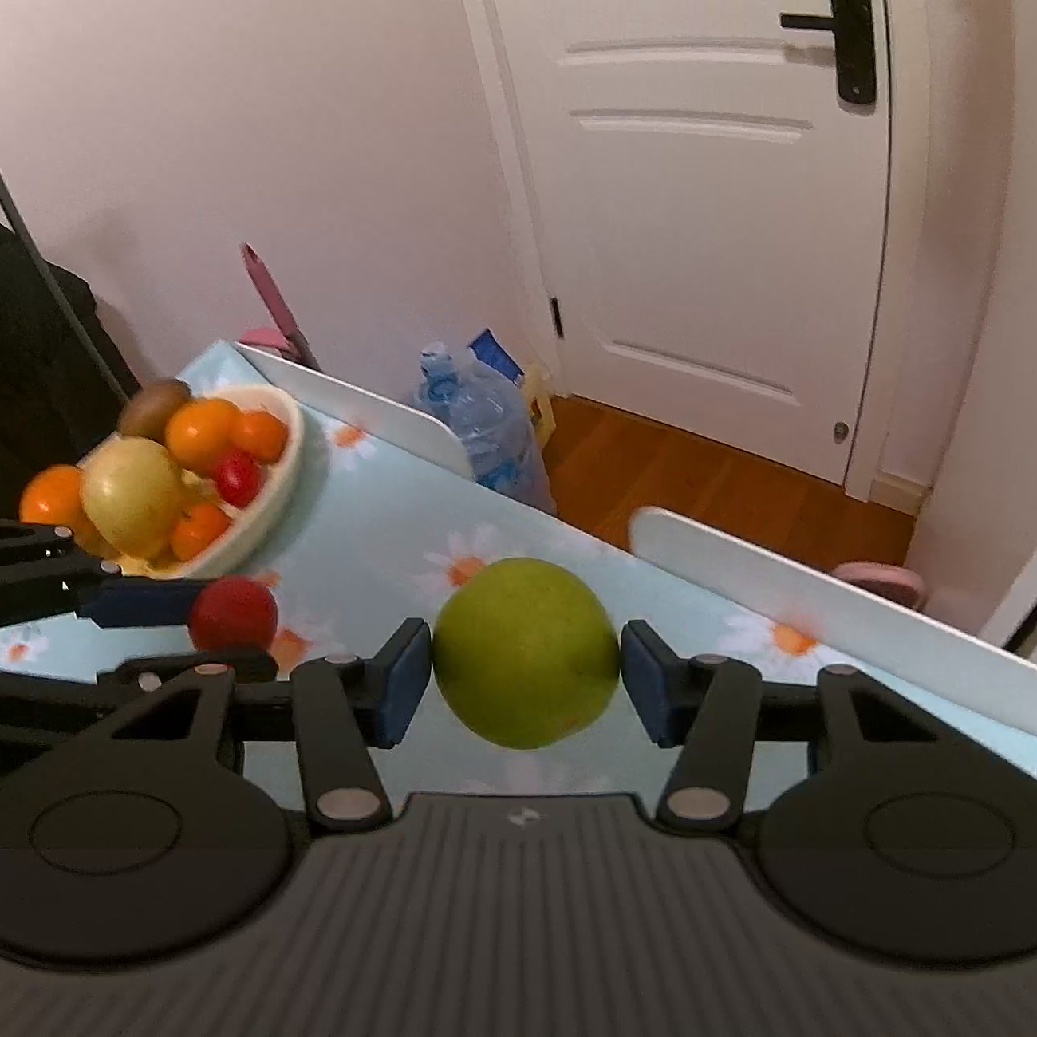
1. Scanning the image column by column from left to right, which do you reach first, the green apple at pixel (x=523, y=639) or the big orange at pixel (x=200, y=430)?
the big orange
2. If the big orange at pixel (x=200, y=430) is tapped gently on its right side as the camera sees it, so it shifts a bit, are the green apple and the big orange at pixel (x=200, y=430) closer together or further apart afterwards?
further apart
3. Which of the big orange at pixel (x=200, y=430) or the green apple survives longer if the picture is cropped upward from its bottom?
the big orange
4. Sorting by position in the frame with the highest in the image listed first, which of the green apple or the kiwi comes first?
the kiwi
